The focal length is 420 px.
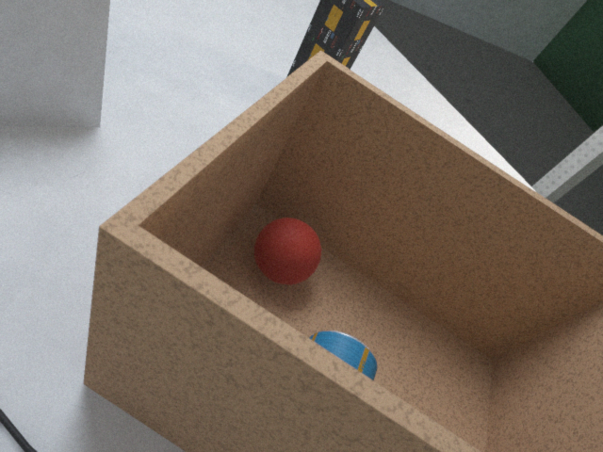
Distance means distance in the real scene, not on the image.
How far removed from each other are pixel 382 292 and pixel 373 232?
9.4cm

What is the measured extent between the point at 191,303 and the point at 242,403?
0.275 feet

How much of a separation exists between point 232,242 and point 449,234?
0.822ft

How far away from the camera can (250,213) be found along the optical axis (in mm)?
542

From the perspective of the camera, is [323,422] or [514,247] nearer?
[323,422]

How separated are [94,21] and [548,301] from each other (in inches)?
22.43

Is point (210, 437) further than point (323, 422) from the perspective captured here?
Yes

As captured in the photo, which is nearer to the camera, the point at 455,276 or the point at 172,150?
the point at 455,276

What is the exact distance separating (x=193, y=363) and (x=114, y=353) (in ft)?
0.244

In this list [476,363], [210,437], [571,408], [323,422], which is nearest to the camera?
[323,422]

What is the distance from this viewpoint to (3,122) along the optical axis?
472 millimetres

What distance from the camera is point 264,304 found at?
46.6cm

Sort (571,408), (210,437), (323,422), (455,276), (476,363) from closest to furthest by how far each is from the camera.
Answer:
1. (323,422)
2. (210,437)
3. (571,408)
4. (455,276)
5. (476,363)

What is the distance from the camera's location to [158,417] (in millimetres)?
326

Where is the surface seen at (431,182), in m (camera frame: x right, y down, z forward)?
(0.135, -0.046, 0.438)

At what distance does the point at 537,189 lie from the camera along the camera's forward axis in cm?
178.4

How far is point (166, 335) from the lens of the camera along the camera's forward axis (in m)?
0.238

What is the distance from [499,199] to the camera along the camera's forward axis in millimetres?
419

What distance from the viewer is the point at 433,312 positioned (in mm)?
545

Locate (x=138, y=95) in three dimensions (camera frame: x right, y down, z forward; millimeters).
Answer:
(-232, -186, 599)

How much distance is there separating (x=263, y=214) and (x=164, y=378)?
0.301 m

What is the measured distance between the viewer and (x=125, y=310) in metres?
0.239

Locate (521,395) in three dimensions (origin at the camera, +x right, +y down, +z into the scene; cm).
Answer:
(24.5, 18.8, 46.7)
